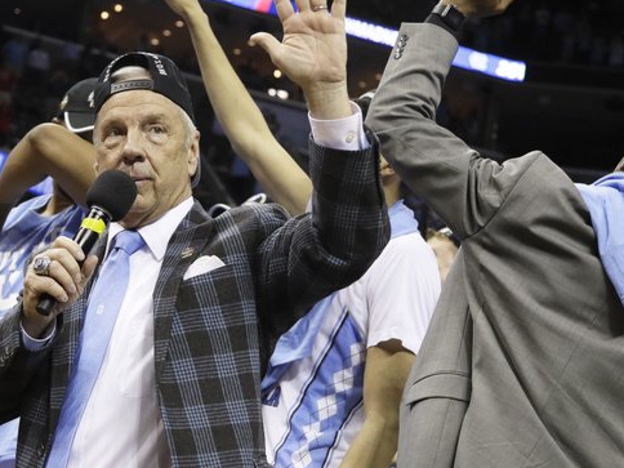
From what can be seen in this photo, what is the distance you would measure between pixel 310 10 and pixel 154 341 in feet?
2.22

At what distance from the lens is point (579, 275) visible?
8.15 ft

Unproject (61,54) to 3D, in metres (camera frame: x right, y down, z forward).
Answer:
(-5.05, -3.61, 25.16)

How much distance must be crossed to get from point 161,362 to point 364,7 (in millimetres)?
25391

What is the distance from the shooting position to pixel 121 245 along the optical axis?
99.7 inches

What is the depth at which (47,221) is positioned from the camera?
145 inches

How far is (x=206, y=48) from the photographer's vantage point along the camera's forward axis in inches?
121

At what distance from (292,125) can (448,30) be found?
23.3 metres

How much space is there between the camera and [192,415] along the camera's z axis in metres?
2.25

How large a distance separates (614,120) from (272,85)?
803 cm

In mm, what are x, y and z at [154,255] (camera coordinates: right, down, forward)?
(-318, 44, 2527)

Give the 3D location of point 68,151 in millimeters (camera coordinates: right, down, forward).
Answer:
(-640, -218, 3291)

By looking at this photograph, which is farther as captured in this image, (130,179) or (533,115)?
(533,115)

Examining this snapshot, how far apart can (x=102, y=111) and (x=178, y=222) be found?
309 millimetres

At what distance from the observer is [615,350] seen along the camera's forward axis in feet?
8.02

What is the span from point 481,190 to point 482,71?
975 inches

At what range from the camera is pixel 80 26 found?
84.8 ft

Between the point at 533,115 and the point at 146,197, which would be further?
the point at 533,115

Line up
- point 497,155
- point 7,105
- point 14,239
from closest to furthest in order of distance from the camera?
point 14,239 → point 7,105 → point 497,155

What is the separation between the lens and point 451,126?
83.8ft

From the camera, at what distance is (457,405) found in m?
2.44

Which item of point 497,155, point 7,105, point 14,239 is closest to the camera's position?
point 14,239

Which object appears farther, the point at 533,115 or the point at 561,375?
the point at 533,115
